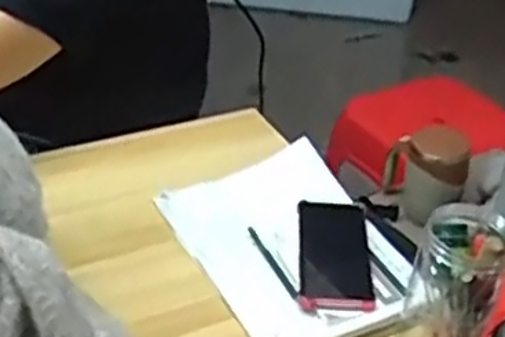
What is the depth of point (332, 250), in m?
0.895
